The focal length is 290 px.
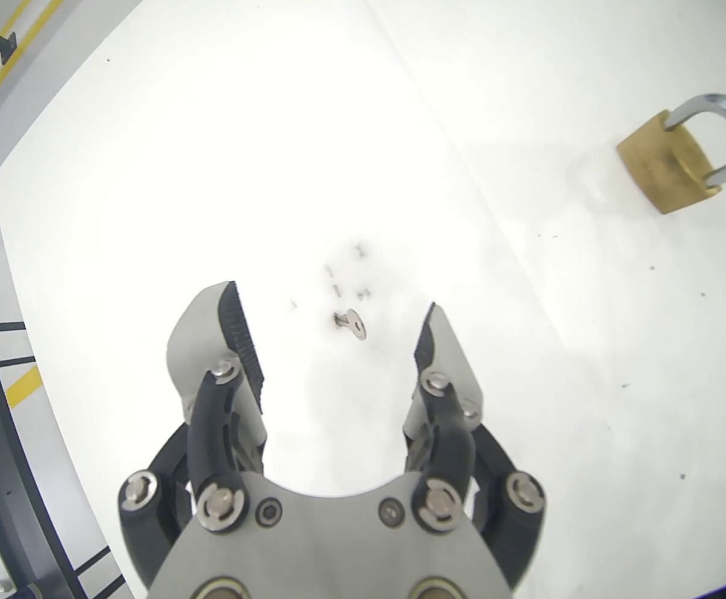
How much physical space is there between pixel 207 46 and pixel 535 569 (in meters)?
0.436

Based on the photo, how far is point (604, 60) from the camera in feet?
0.527

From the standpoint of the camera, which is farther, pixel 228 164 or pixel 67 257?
pixel 67 257

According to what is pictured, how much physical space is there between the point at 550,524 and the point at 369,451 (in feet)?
0.384

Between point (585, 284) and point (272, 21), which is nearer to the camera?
point (585, 284)

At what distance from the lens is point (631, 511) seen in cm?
15.9

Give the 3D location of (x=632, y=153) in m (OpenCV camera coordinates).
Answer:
(0.142, -0.077, 0.153)

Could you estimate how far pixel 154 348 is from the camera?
0.225m

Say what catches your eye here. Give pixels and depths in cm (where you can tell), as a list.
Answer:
- padlock (674, 165)
- white table (276, 139): 20.1 cm
- key (352, 324): 19.1 cm

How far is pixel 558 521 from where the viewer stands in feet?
0.547

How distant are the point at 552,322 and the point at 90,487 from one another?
43.1 cm

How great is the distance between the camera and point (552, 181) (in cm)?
16.8

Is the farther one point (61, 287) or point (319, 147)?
point (61, 287)

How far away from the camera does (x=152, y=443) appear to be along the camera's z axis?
0.228 meters

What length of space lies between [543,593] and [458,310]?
0.622ft

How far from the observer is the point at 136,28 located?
22.6 centimetres

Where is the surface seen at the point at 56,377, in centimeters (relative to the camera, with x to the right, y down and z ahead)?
(-31.7, 8.0, 25.5)

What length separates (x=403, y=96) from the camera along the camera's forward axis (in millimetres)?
183
